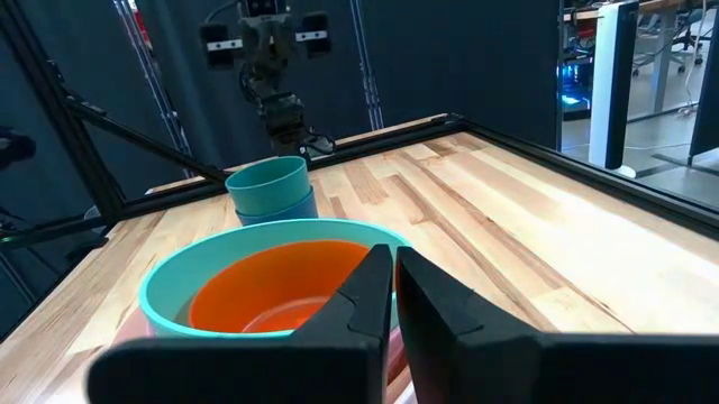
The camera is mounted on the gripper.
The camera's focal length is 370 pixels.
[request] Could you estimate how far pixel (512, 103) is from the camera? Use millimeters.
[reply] Maybe 1664 mm.
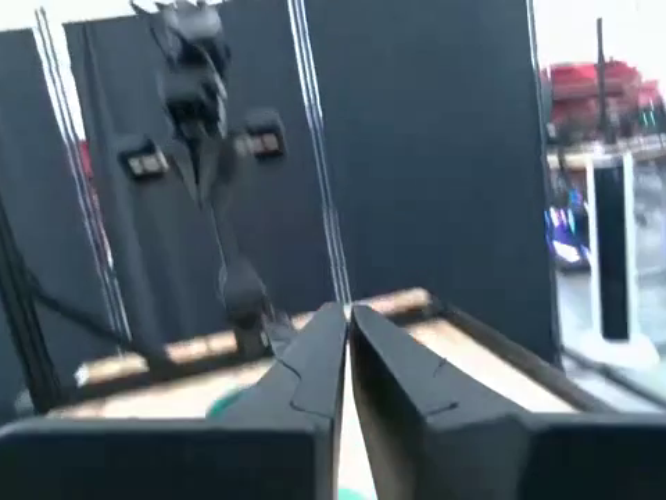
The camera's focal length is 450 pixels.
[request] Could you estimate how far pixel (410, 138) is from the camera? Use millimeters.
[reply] Maybe 1338 mm.
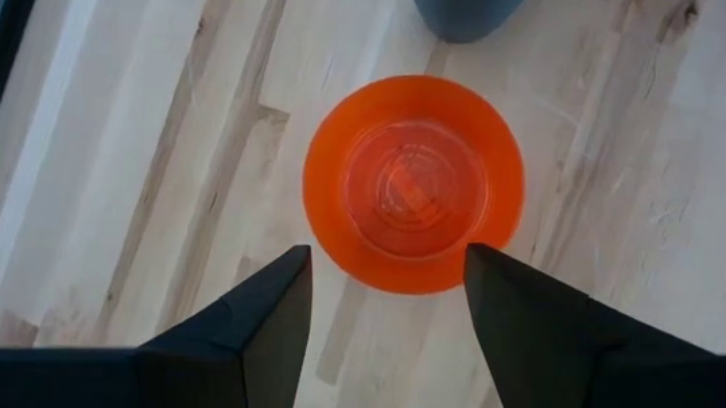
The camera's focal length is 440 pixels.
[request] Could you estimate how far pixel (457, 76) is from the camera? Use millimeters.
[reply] Maybe 279 mm.
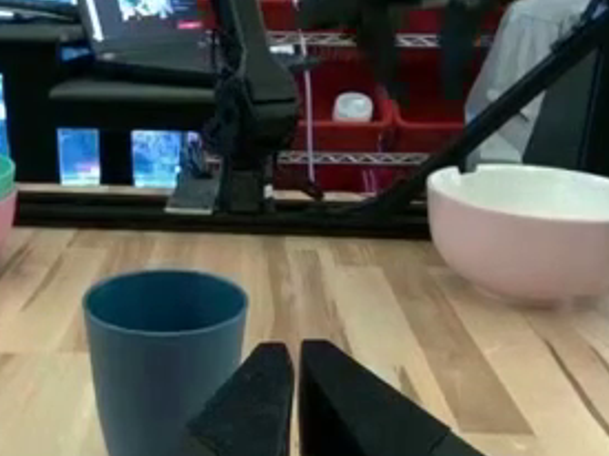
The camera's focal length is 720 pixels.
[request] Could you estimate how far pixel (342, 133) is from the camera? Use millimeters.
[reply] Maybe 2199 mm.
